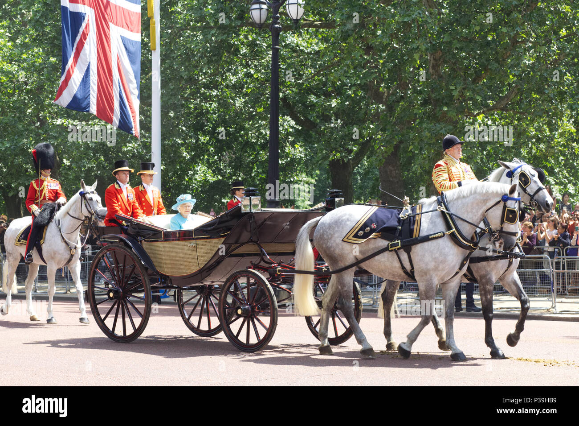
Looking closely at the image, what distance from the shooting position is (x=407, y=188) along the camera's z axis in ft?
115

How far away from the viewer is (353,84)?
69.7 feet

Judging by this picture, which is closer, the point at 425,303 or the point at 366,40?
the point at 425,303

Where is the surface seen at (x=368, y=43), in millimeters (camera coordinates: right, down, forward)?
(1979, -4261, 18641)

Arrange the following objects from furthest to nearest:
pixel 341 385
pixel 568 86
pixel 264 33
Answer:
pixel 264 33, pixel 568 86, pixel 341 385

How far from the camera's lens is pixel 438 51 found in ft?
56.9

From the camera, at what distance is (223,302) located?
8.84 m

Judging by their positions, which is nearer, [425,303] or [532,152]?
[425,303]

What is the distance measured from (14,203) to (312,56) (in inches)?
666

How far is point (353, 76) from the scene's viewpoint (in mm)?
18906

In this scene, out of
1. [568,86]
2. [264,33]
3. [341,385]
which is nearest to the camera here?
[341,385]

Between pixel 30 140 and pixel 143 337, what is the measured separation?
18.5 meters

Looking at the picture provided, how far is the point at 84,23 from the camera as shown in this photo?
15953 mm

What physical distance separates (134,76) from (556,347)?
1148 centimetres

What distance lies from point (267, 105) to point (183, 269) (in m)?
13.9

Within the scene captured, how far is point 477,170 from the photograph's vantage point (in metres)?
19.9

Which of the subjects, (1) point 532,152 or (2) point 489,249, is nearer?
(2) point 489,249

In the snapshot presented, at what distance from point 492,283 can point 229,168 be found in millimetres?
21918

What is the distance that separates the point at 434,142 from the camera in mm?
17094

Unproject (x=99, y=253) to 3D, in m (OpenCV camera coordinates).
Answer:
(-2.65, 0.56, 10.29)

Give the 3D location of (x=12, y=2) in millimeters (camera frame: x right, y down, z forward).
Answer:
(-12350, -9380, 33031)

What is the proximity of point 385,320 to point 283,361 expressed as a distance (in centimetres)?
160

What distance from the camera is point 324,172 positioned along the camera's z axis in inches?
1567
